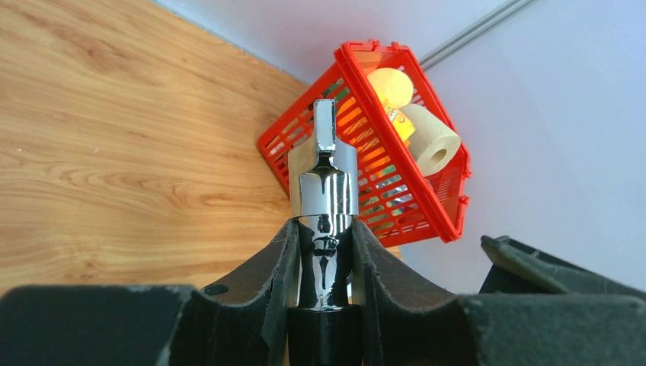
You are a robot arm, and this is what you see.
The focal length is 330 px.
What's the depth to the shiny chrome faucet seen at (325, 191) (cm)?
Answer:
Approximately 12.4 cm.
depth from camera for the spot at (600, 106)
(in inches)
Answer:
Approximately 27.2 in.
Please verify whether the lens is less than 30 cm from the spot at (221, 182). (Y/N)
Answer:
N.
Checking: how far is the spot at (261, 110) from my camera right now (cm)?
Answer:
Approximately 64.0 cm.
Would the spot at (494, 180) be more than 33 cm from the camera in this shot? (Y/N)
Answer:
Y.
